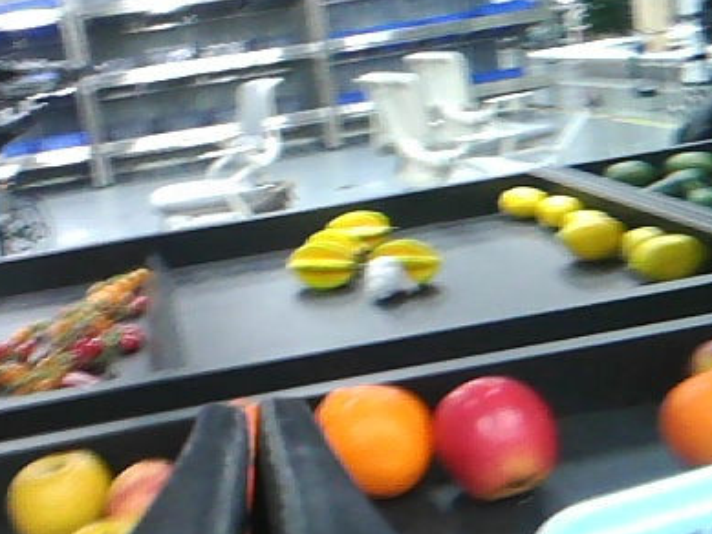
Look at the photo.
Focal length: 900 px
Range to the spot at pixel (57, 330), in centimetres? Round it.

Approximately 124 centimetres

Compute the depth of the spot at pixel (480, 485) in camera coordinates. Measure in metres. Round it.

Approximately 0.74 metres

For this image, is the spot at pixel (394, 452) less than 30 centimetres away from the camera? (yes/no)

No

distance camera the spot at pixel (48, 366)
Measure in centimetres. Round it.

Approximately 109 centimetres

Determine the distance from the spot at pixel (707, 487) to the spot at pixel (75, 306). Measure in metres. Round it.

Approximately 1.01 metres

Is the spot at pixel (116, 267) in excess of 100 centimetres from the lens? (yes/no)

Yes

